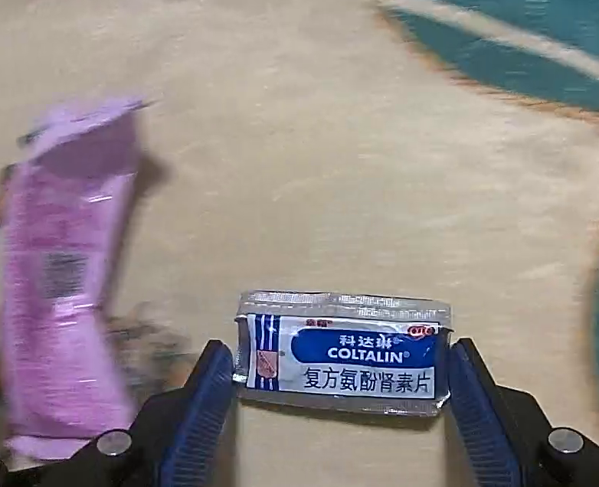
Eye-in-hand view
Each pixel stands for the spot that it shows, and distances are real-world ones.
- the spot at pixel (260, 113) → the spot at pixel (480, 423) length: 4 inches
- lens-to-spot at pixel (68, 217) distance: 5 inches
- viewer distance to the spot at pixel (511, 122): 5 inches
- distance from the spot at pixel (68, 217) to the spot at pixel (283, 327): 3 inches
